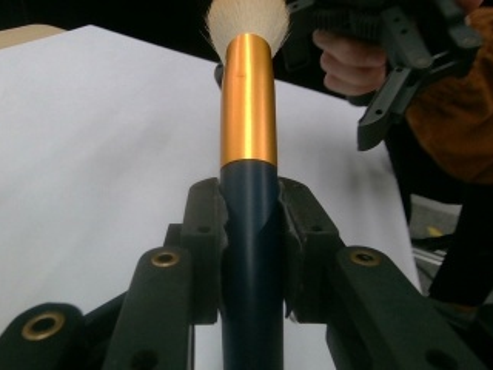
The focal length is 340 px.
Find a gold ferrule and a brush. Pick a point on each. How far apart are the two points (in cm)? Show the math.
Gold ferrule: pixel (248, 142), depth: about 8.3 cm
Brush: pixel (247, 22), depth: about 9.9 cm
Offset in the image plane: about 3.8 cm
Depth offset = 9.9 - 8.3 = 1.6 cm
Distance = sqrt(offset in the image plane^2 + depth offset^2) = sqrt(3.8^2 + 1.6^2) = 4.1 cm
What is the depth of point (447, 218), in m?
1.49
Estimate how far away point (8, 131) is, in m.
0.28
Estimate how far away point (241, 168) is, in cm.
8.1
